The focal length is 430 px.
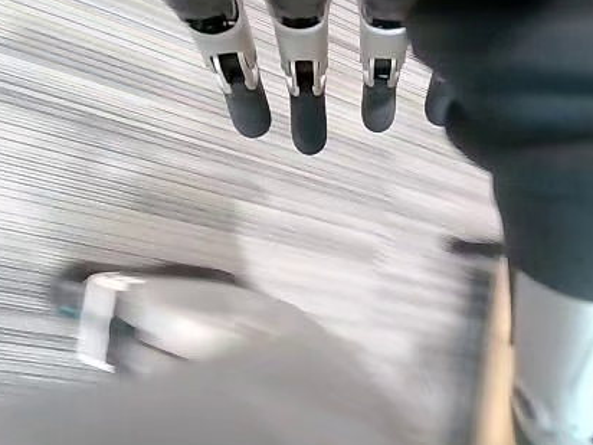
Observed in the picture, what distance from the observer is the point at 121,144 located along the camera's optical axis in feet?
1.653

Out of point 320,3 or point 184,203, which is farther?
point 184,203

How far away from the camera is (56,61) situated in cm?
48.3

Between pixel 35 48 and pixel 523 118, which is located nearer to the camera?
pixel 523 118

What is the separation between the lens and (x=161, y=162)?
0.515 meters

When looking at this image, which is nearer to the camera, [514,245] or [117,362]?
[514,245]

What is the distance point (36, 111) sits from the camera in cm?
48.2

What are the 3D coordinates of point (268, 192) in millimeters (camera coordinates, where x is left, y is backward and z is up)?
(35, -552, 39)

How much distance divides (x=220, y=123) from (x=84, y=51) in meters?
0.159

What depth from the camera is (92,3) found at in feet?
1.600

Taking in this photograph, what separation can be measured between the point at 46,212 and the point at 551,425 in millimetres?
517

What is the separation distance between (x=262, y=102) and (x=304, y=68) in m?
0.022

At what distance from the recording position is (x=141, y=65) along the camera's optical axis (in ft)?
1.659

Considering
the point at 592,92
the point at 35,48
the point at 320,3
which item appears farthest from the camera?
the point at 35,48

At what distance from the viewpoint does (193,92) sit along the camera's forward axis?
1.719 ft

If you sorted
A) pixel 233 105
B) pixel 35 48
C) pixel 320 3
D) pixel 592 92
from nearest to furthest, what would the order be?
pixel 592 92
pixel 320 3
pixel 233 105
pixel 35 48

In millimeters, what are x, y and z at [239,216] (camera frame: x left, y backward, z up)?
(68, -541, 8)

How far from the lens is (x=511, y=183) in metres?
0.059

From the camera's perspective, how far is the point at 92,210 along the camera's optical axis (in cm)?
49.7

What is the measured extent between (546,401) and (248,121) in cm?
13.6

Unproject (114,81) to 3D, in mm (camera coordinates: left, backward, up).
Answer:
(201, -499, 157)

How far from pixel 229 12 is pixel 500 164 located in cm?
8.8

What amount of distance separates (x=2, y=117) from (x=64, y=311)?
209 millimetres
